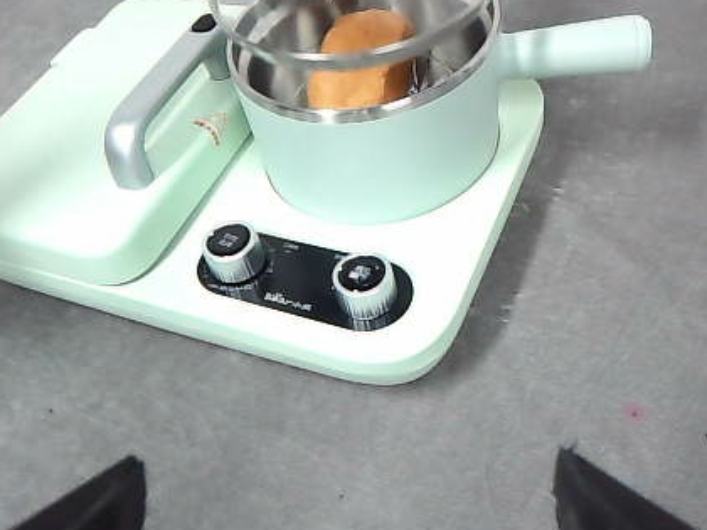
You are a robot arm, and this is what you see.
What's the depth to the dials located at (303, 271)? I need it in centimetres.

The camera is 43.7 cm from the dials located at (303, 271).

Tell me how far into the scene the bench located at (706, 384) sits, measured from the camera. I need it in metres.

Close to 0.411 m.

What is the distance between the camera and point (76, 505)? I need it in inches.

It's 4.0 in away.

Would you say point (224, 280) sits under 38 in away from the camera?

Yes

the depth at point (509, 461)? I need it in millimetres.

Maybe 401 mm.

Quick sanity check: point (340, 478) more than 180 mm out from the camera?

Yes

